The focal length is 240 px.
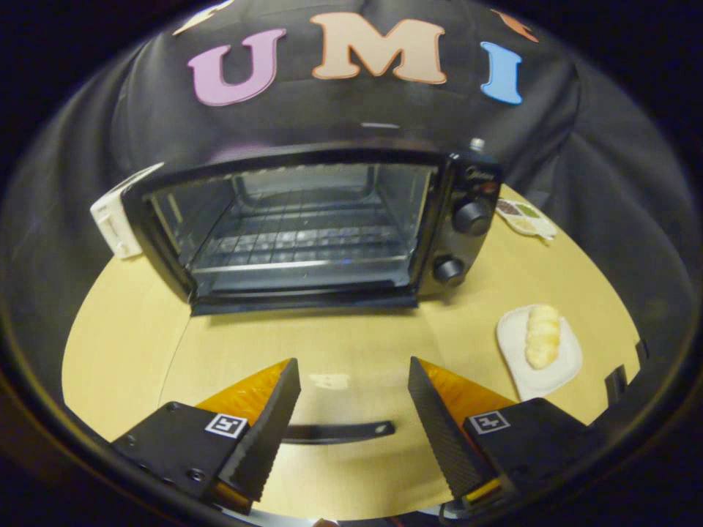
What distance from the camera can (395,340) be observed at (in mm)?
229

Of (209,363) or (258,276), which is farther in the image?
(258,276)

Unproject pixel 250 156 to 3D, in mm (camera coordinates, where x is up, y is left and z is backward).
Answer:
(85, 69, -140)

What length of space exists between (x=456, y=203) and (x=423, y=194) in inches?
1.15

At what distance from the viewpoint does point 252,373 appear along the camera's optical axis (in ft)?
0.637

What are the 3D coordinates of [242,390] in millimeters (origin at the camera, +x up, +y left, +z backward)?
(-71, 54, -94)

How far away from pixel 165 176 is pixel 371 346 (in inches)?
10.08

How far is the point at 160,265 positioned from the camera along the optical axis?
0.183 metres

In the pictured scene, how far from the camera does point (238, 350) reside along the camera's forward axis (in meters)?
0.211

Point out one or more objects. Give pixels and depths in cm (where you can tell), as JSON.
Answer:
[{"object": "toaster oven", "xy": [315, 227]}, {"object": "food", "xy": [542, 335], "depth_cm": 20.4}, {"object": "desk", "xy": [124, 352]}, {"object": "white plate", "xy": [520, 369], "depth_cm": 19.0}]

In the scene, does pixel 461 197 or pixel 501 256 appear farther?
pixel 501 256

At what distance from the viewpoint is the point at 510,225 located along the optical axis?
40.4cm

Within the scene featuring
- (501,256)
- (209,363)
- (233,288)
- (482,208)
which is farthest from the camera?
(501,256)

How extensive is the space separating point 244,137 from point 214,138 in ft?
0.308

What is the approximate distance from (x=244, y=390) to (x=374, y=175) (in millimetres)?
383

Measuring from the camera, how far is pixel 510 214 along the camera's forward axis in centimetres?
43.2

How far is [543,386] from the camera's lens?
17.0cm

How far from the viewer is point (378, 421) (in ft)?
0.540
